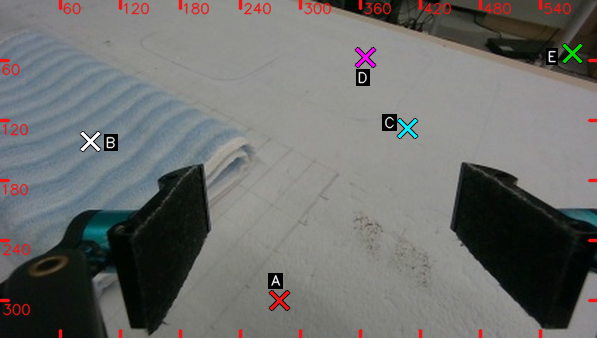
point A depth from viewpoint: 0.148 m
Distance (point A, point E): 2.318 m
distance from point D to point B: 0.269 m
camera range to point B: 0.200 m
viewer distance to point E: 1.708 m
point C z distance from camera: 0.249 m
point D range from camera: 0.332 m
